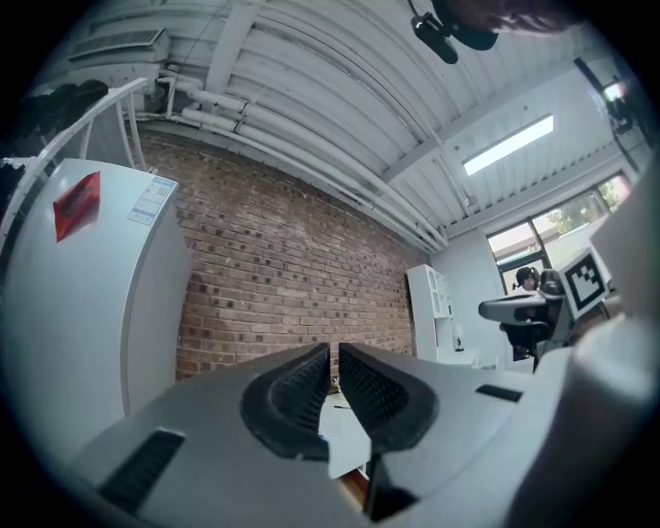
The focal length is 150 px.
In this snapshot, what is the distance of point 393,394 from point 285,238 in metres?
1.137

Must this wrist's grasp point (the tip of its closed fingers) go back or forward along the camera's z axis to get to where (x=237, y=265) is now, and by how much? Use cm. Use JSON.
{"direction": "forward", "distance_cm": 73.8}

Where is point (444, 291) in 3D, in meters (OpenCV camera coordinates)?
(1.662, 0.404, 1.964)

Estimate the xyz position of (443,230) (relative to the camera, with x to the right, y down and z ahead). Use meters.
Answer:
(2.108, -0.628, 2.509)

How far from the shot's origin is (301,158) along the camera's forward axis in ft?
3.727

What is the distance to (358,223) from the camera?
170.6 cm

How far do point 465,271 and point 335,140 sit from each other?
9.245ft

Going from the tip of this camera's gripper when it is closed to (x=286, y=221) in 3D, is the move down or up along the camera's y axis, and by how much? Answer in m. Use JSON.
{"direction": "up", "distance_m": 0.385}

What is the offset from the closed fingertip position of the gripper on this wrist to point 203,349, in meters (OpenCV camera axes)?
(-0.662, 0.384, 0.490)

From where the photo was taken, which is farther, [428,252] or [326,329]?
[428,252]

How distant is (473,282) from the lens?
206.1 centimetres

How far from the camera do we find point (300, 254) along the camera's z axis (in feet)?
3.731

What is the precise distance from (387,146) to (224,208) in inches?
65.37

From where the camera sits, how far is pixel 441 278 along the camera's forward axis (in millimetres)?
2010

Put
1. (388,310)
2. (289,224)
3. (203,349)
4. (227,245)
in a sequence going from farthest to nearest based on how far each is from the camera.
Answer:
(388,310)
(289,224)
(227,245)
(203,349)

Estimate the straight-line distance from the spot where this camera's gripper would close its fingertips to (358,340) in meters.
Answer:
1.238

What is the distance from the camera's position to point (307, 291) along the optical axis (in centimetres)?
107.5

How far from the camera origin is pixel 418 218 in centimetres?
187.8

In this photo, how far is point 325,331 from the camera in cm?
104.8

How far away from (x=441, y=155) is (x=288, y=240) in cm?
195.4

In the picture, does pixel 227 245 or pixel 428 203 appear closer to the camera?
pixel 227 245

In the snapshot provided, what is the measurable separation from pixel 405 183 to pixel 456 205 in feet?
3.696

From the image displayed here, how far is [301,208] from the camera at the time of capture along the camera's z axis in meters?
1.285

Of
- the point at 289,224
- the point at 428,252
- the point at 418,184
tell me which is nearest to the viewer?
the point at 289,224

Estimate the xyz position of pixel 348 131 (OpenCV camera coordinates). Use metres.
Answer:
(0.162, -1.311, 1.253)

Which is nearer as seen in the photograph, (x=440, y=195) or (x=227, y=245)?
(x=227, y=245)

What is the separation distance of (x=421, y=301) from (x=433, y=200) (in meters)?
1.546
